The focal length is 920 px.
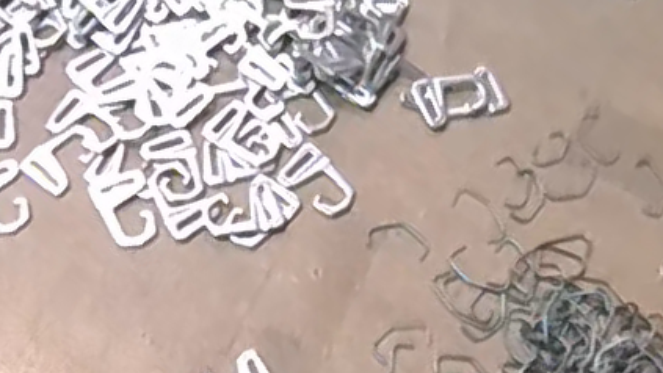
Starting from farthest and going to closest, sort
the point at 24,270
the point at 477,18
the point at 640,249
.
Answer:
the point at 477,18 → the point at 640,249 → the point at 24,270

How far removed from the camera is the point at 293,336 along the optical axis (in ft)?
1.57

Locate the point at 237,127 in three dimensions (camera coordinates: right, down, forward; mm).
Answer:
(-54, -34, 525)

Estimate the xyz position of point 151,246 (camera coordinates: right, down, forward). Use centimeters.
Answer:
(-9.7, 3.2, 48.9)

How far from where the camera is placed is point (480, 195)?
52.5 cm

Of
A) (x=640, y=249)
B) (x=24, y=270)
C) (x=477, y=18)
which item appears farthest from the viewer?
(x=477, y=18)

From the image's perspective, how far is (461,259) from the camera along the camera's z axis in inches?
19.95

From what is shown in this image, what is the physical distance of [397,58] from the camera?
552mm

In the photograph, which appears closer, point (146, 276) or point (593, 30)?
point (146, 276)

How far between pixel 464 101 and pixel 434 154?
39mm

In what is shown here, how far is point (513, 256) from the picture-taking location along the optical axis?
511 millimetres

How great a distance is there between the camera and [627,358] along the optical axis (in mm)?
485

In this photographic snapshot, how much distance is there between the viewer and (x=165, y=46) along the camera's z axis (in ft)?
1.77

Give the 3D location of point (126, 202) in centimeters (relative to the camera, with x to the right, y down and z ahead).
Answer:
(-11.2, 0.9, 49.7)

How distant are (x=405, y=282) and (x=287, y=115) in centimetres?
11.9

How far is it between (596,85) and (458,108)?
8.8 centimetres

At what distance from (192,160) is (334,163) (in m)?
0.08

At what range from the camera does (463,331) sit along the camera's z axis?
488mm

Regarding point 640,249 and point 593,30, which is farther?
point 593,30

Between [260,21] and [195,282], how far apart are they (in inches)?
6.57

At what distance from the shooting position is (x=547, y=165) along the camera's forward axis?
1.767 feet

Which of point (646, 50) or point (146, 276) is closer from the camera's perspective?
point (146, 276)

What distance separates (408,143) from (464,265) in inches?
3.10
